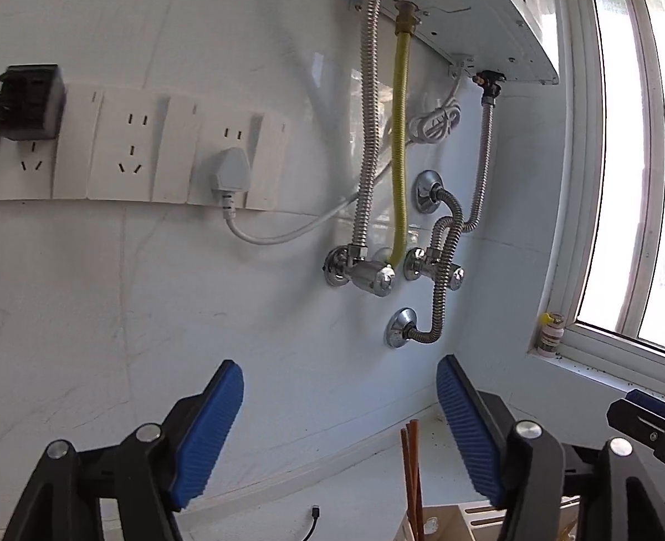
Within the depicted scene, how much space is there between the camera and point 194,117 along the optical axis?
9.67 inches

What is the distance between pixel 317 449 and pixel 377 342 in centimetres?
18.9

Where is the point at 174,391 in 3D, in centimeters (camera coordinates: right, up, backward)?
(-15.9, -11.9, -30.0)

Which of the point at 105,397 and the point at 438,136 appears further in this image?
the point at 438,136

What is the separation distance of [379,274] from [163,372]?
235 mm

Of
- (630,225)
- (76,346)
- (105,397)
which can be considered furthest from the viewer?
(630,225)

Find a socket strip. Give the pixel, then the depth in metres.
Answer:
(126, 152), 0.219 metres

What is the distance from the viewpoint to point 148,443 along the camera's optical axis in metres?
0.067

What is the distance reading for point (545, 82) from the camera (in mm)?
383

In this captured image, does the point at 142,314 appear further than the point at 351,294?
No

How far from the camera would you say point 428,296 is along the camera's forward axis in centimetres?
54.3

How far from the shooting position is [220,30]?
0.237 meters

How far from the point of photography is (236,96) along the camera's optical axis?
0.267 metres

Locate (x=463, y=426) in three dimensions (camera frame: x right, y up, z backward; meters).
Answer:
(0.038, -0.045, -0.086)

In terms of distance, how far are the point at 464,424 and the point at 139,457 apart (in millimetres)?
87

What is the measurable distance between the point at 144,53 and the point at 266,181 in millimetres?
166

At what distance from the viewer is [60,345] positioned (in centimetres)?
21.8

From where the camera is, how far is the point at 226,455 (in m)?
0.359
